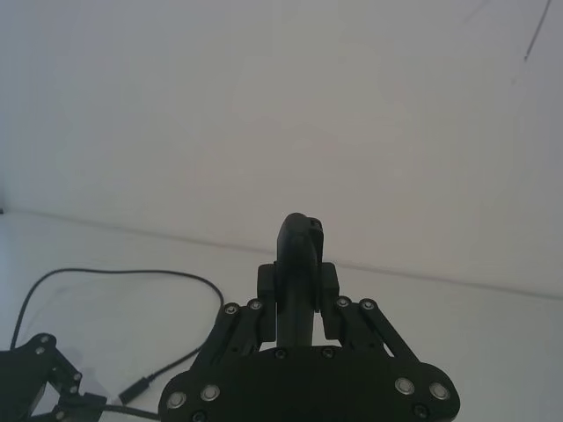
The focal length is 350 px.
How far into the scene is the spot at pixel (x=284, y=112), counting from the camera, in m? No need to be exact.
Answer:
0.52
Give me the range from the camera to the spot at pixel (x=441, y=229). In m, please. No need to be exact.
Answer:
0.51
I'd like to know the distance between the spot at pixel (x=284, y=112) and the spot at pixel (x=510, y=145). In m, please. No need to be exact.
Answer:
0.31
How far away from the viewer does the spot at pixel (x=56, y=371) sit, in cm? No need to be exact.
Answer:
26
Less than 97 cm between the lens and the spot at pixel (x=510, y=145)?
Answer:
Yep.
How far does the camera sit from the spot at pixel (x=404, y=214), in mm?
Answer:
522
